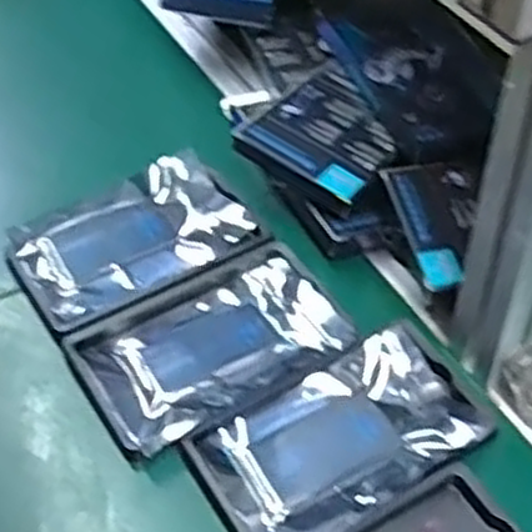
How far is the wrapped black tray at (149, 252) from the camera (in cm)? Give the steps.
Endpoints: (25, 292), (233, 193)
True span ≈ 15.4 cm
Span in pixels = √((233 − 25)² + (292 − 193)²) = 230 px
Focal length ≈ 920 px
Depth = focal length × true span ÷ span in pixels = 920 × 15.4 ÷ 230 = 61.6 cm
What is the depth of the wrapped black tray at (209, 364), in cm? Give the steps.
Endpoints: (94, 405), (319, 286)
True span ≈ 15.6 cm
Span in pixels = √((319 − 94)² + (405 − 286)²) = 255 px
Depth = focal length × true span ÷ span in pixels = 920 × 15.6 ÷ 255 = 56.3 cm
